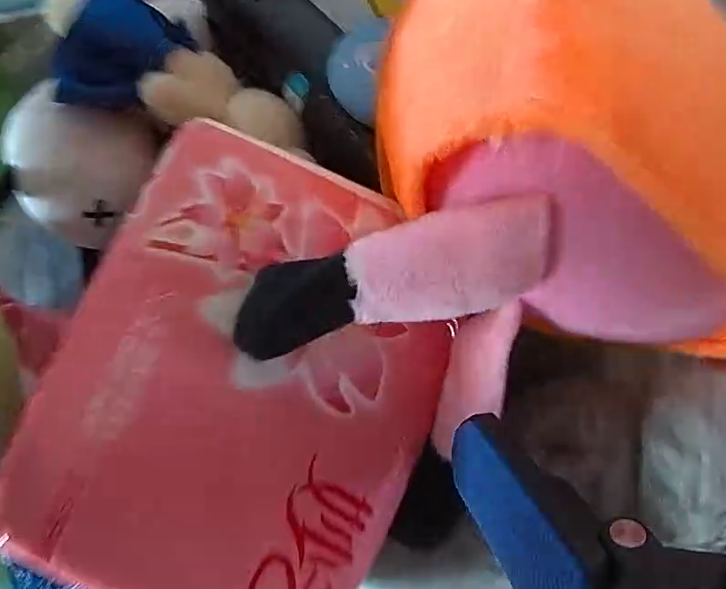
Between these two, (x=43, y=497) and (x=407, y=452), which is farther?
(x=407, y=452)

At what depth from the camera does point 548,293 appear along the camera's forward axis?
10.3cm

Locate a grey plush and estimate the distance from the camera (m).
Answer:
(673,475), 0.124 m

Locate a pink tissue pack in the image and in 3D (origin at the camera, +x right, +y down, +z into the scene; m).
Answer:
[219,394], at (-0.029, 0.021, 0.113)

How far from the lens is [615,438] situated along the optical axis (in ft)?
0.45

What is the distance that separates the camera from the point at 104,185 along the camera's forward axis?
0.16 metres

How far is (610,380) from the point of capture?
0.500ft

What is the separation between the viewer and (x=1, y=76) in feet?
0.66

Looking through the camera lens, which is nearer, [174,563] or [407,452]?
[174,563]

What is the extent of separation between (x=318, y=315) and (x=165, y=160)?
0.05m

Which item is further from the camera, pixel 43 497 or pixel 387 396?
pixel 387 396

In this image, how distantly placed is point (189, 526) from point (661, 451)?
11.7cm

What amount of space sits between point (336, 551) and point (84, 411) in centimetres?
6.3

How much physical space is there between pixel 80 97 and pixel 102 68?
1.2cm

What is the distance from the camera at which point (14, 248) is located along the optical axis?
212 mm

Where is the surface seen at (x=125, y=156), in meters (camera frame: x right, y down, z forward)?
(-0.076, -0.045, 0.166)

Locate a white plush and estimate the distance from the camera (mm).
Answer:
(84, 158), 159 mm

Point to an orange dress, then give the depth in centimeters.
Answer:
[582, 131], 8.2 centimeters

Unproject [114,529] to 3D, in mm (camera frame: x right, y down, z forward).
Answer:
(-48, 50, 99)

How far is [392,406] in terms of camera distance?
12.7 cm

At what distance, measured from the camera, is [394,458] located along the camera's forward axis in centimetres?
12.5
